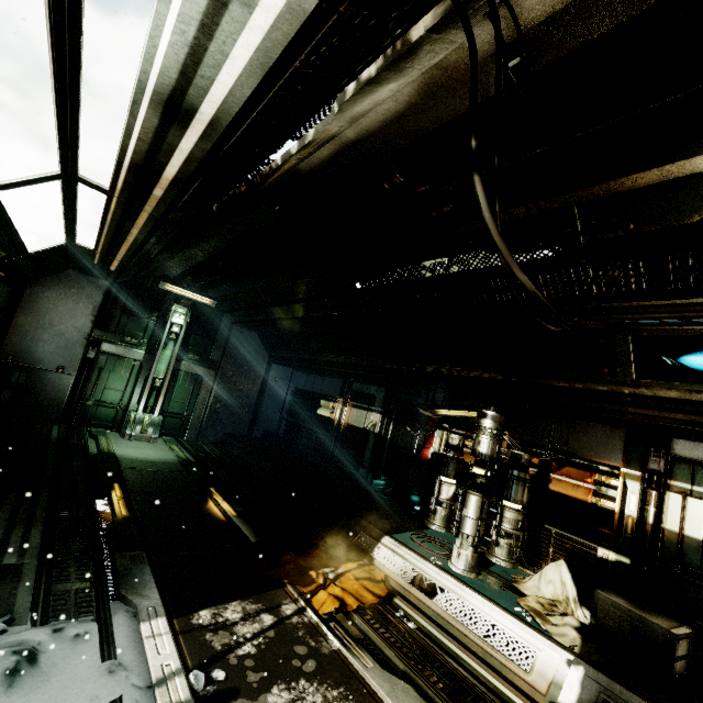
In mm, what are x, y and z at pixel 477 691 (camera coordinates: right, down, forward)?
(1228, 3319, 3432)

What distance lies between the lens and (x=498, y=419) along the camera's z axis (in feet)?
17.6

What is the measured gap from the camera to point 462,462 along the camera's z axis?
5.76 metres

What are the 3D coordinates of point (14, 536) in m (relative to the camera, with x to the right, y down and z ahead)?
(-3.91, 2.15, 4.09)

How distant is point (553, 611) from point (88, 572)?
217 inches

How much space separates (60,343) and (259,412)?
6.09m

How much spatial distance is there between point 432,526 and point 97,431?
9.10 m

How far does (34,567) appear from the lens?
144 inches

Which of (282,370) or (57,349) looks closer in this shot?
(57,349)

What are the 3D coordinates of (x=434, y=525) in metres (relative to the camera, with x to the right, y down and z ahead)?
(1.32, 2.77, 5.59)

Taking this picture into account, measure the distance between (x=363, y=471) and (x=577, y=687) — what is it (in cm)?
607

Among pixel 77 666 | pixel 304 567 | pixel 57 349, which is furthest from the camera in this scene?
pixel 57 349

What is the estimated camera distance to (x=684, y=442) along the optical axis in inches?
191

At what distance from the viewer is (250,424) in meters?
12.6

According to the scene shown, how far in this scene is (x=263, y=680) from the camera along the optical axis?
9.77 ft

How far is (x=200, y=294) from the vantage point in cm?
1072

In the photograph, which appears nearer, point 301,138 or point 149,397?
point 301,138

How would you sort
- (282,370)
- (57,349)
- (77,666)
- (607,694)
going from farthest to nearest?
(282,370) > (57,349) > (607,694) > (77,666)

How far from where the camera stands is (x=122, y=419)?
33.5 feet

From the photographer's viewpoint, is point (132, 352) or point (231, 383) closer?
point (132, 352)

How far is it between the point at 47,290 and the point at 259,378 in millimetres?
6357

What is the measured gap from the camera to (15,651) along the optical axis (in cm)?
247

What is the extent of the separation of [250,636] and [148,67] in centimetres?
469
